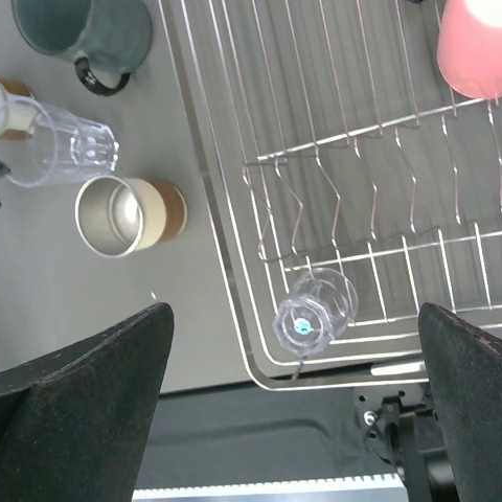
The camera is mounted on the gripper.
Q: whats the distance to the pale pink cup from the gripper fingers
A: 20.0cm
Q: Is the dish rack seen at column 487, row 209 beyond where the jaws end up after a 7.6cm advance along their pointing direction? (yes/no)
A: yes
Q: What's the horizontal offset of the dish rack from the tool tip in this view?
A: 16.4cm to the right
